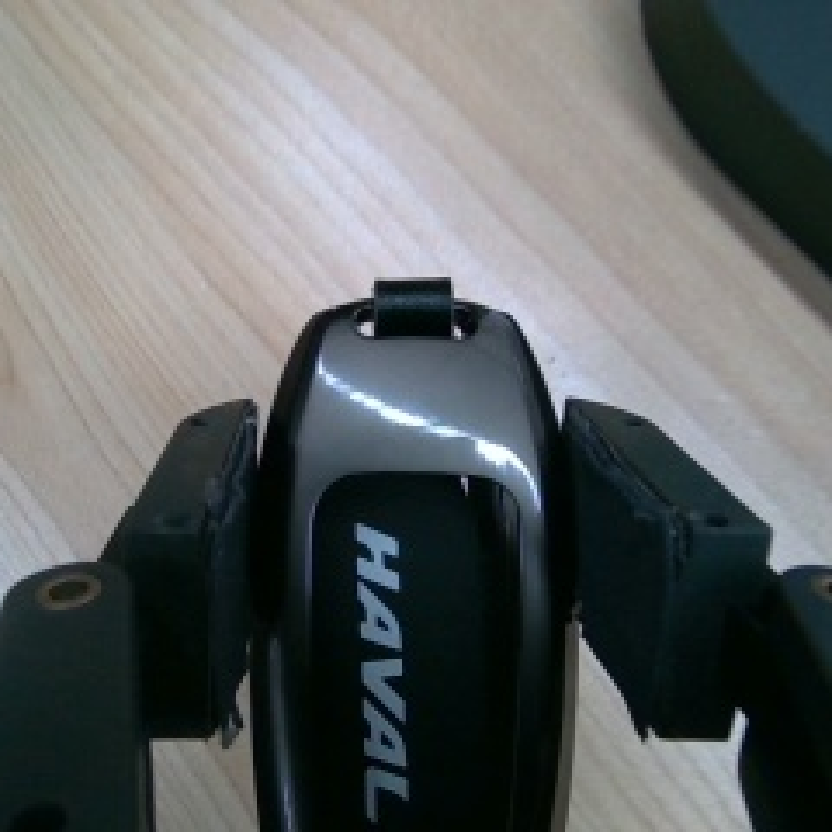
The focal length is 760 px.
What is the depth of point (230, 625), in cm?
7.7
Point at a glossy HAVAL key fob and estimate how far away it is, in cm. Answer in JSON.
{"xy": [414, 636], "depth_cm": 8.1}
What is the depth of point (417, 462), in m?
0.084
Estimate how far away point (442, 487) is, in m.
0.083
